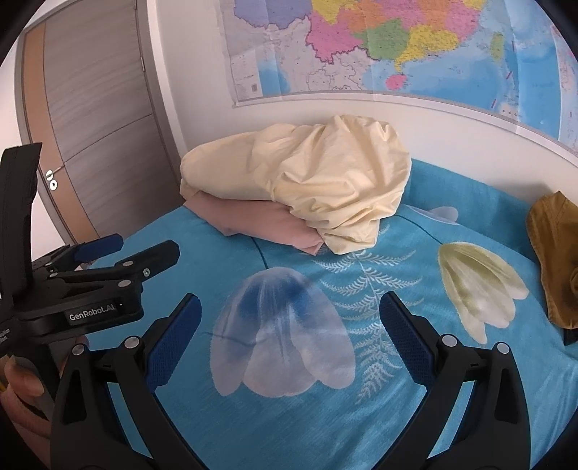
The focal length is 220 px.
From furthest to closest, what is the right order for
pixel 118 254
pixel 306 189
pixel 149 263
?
pixel 118 254, pixel 306 189, pixel 149 263

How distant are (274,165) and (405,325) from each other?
0.209m

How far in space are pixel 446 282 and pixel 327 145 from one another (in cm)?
19.8

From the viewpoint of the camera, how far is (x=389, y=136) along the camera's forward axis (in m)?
0.253

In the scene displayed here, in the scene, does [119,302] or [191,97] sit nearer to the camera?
[119,302]

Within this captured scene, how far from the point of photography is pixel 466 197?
0.836ft

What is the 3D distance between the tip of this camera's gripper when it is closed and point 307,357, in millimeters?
72

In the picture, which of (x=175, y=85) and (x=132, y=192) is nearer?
(x=175, y=85)

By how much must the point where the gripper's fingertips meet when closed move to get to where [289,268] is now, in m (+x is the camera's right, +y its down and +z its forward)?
(0.003, -0.001, 0.113)

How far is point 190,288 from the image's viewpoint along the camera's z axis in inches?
9.60

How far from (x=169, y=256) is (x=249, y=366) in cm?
11.0

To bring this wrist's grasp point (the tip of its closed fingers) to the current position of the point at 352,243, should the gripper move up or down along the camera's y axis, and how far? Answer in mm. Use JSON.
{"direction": "up", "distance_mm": 29}

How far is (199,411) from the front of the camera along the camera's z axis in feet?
0.430

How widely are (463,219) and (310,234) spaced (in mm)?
242

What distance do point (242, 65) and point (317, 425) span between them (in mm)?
724

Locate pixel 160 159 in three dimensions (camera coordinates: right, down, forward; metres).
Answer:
(-0.751, -0.460, 1.144)

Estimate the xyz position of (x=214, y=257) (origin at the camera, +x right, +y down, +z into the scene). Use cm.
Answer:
(-9.2, 2.8, 28.0)

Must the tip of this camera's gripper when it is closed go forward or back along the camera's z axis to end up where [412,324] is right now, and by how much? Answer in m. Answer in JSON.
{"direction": "back", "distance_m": 0.054}

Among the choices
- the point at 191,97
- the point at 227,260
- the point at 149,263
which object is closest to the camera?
the point at 149,263

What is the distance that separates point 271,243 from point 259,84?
456mm

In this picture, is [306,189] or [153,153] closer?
[306,189]

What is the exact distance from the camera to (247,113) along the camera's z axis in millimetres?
592

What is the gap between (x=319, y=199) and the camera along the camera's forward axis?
0.209 meters

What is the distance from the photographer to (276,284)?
0.228 metres

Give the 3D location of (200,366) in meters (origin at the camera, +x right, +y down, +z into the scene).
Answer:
(-0.076, 0.116, 0.166)

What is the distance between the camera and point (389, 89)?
0.277m

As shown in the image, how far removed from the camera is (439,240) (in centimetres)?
22.7
